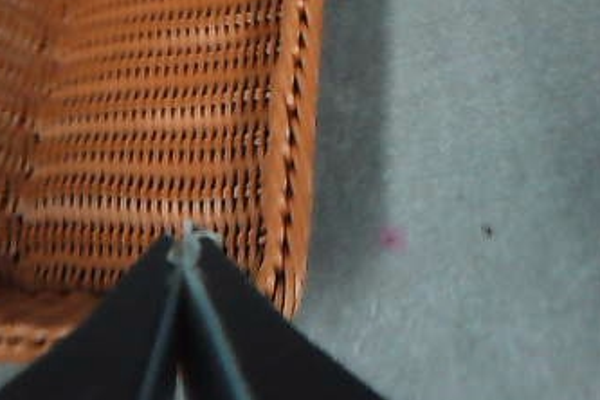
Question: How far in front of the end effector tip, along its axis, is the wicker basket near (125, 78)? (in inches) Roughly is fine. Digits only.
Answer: 10

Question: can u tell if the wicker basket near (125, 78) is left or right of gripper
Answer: left

